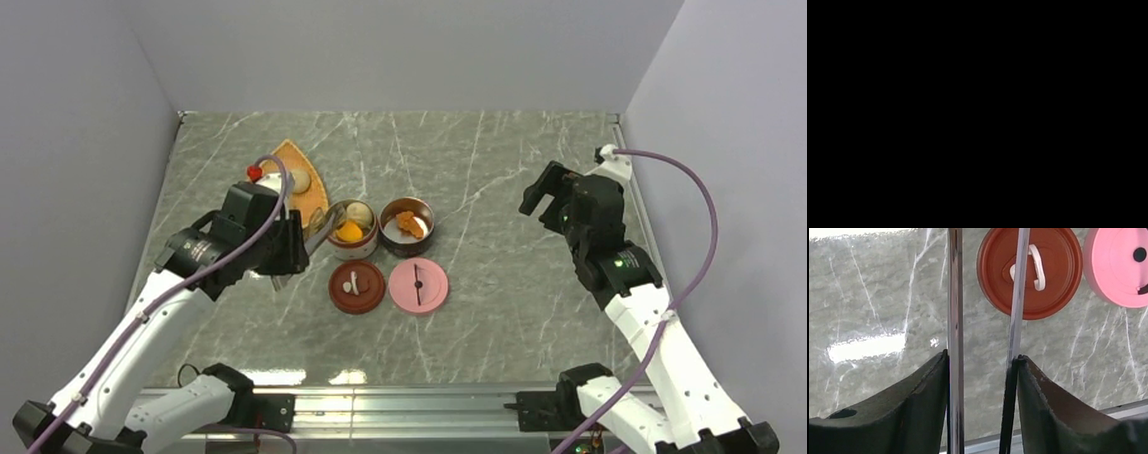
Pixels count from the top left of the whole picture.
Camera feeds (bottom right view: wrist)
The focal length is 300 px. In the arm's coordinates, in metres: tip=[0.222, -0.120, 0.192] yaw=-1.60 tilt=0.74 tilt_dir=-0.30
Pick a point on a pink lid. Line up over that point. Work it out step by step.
Pink lid: at (1134, 252)
Spot straight below the gripper: (950, 310)
Error right in the image: about 0.204 m
Error up in the image: about 0.065 m
Image right, in the arm's axes = (cos(yaw), sin(yaw)) = (cos(-1.60), sin(-1.60)) = (-0.029, -1.000)
Image up, in the arm's axes = (-sin(yaw), cos(yaw)) = (1.000, -0.029)
Move = error right * image right + error up * image up = 0.204 * (-0.029, -1.000) + 0.065 * (1.000, -0.029) = (0.059, -0.206) m
New position = tip + move = (0.222, -0.120) + (0.059, -0.206) = (0.281, -0.326) m
Length of the move = sqrt(0.059^2 + (-0.206)^2) = 0.214 m
Lined up already (within 0.02 m)? 0.214 >= 0.02, so no
